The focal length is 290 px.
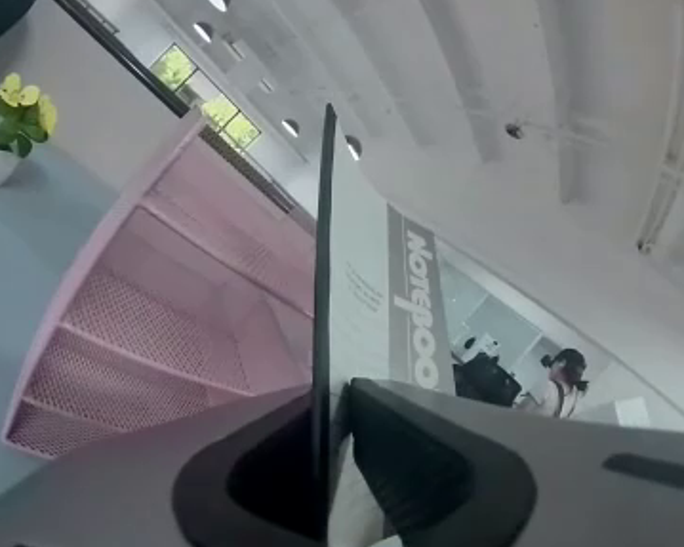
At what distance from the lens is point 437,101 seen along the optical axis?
11.336ft

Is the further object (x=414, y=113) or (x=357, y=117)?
(x=357, y=117)

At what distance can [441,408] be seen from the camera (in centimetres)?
8.1

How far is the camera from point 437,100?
341.3 cm

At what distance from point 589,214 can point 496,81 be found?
2.088m

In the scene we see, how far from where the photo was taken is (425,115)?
382.6 centimetres

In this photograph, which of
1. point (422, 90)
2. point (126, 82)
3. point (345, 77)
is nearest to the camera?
point (126, 82)

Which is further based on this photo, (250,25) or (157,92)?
(250,25)

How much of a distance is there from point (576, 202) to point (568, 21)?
234.2cm

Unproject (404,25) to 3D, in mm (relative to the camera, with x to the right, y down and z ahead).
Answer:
(790, -2970, 2674)

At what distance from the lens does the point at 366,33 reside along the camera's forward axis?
3.129 meters

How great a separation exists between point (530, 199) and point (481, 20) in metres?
2.402

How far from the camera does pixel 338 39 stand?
3491 mm

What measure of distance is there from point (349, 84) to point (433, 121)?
64.56 inches

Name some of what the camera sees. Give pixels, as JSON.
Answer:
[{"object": "organizer", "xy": [160, 313]}, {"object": "notebook", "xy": [324, 294]}]

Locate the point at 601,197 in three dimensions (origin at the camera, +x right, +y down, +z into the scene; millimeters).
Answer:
(3085, -796, 2660)

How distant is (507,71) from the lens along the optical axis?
7.590 ft

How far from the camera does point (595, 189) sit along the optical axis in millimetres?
2659
